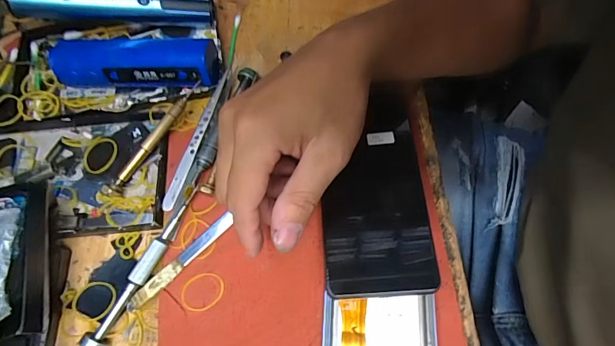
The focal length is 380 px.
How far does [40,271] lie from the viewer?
0.279 meters

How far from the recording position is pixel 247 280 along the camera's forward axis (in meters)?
0.276

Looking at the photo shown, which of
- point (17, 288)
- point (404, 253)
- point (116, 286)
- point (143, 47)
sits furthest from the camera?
point (404, 253)

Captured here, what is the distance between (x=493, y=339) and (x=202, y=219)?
1.142 feet

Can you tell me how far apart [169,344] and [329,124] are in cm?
18.4

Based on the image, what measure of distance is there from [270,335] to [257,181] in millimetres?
115

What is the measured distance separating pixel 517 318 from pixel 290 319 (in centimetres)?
26.5

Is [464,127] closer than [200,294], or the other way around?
[200,294]

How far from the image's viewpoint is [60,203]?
1.012 ft

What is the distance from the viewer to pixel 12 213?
9.62 inches

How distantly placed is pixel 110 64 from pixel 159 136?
0.239 ft

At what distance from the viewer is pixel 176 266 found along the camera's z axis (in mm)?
280

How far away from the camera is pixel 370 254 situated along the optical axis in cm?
102.3

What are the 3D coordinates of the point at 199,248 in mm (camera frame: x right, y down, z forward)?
(-78, 55, 284)

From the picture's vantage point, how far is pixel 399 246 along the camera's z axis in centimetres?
98.9

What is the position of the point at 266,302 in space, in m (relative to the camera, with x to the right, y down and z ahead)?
(-0.028, 0.090, 0.270)

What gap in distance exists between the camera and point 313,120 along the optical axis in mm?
215

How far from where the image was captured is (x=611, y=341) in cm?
28.9

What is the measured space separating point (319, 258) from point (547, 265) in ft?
0.698

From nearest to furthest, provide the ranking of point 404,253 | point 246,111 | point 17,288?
point 246,111
point 17,288
point 404,253

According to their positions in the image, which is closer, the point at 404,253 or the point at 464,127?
the point at 464,127

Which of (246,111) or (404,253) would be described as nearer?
(246,111)

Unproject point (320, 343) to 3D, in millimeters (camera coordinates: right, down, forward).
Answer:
(9, 114, 256)
